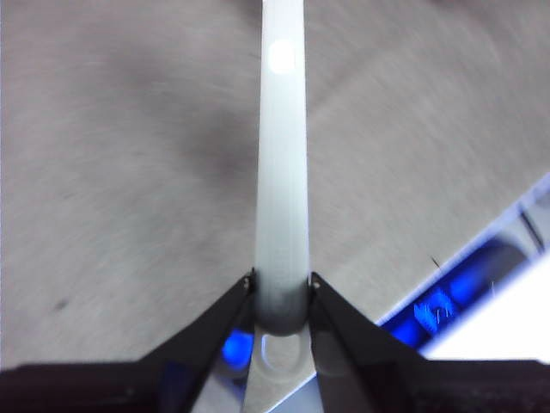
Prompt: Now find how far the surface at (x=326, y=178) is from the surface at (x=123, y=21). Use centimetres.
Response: It comes to 25.5 cm.

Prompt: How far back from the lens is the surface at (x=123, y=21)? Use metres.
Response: About 0.385 m from the camera.

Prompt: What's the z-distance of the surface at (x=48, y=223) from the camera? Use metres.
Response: Roughly 0.352 m from the viewpoint.

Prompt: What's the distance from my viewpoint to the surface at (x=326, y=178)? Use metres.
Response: Looks like 0.339 m.

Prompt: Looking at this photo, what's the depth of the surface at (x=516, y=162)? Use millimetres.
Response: Roughly 328 mm from the viewpoint.

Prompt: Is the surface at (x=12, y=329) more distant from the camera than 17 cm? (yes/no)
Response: Yes.

